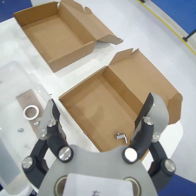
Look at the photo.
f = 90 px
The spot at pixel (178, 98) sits 41.9 centimetres from the camera.
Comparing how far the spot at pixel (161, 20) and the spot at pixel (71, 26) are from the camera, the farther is the spot at pixel (161, 20).
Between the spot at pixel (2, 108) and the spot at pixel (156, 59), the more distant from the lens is the spot at pixel (156, 59).
